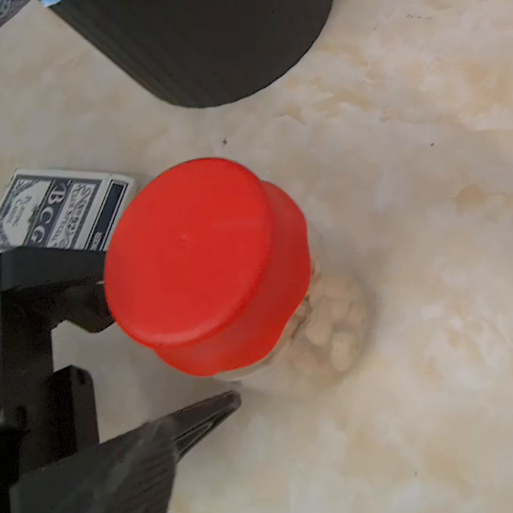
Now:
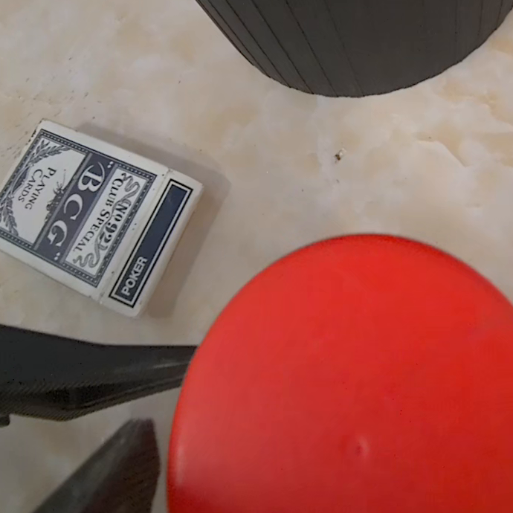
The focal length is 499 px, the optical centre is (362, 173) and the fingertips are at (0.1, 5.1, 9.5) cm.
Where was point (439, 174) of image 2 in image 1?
[289, 134]
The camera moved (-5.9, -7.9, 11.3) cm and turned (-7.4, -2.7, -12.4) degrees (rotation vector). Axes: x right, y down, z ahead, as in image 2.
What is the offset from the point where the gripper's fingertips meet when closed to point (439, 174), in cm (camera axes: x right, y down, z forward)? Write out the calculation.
Match in image 1: (289, 134)
Lens distortion: small
Corrected for the turn = (289, 134) rotated by (7.4, 2.7, 12.4) degrees = (329, 56)
Shift in y = 56 - 174 = -118 px
Pixels from centre = 56 - 173 = -117 px
Depth = (focal length * move down - pixels from centre * move ahead) / shift = (499 * (-7.9) - (-117) * 11.3) / (-118) = (-3942.1 - (-1322.1)) / (-118) = -2620 / (-118) = 22.2 cm
Right of the camera = (x - centre x) * depth / focal length = (439 - 362) * 22.2 / 499 = 3.4 cm
Down from the camera = (y - centre y) * depth / focal length = (174 - 173) * 22.2 / 499 = 0.0 cm
Offset = (right, down, depth) - fingertips = (3.4, 0.0, 22.2) - (0.1, 5.1, 9.5) = (3.3, -5.1, 12.7) cm
Would the fingertips close on that exact spot? no
